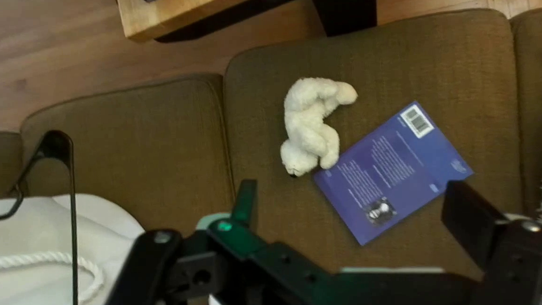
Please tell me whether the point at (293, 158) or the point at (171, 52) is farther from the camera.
It's the point at (171, 52).
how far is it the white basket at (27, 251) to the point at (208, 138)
Best guess: 14.0 inches.
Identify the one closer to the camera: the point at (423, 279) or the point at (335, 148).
The point at (423, 279), by the look of it.
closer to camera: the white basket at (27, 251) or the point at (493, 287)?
Should be the point at (493, 287).
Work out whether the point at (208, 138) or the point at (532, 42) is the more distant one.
The farther one is the point at (208, 138).
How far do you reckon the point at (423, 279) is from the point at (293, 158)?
I'd say 20.9 inches.
